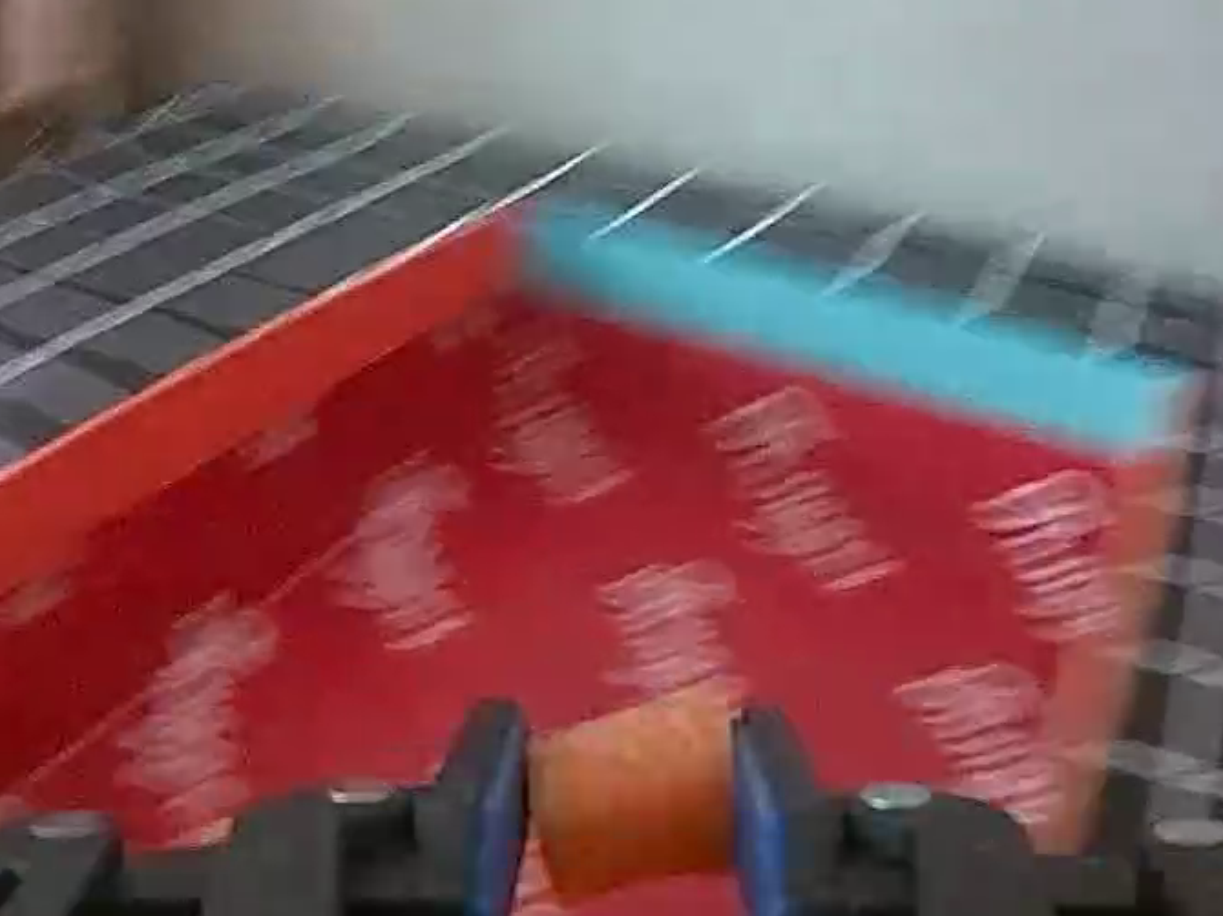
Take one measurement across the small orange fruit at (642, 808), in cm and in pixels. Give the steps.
True size ≈ 1.7 cm
Edge pixels: (621, 710), (658, 881)
Size in the image = √((658 − 621)² + (881 − 710)²) = 175 px
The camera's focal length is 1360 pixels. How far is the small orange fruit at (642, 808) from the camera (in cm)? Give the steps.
Distance = focal length × true size / size in the image = 1360 × 1.7 / 175 = 13.2 cm
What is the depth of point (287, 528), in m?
0.272
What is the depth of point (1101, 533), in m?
0.288
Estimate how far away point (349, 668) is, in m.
0.255
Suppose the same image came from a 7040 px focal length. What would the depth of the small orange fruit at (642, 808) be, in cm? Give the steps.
Distance = focal length × true size / size in the image = 7040 × 1.7 / 175 = 68.4 cm
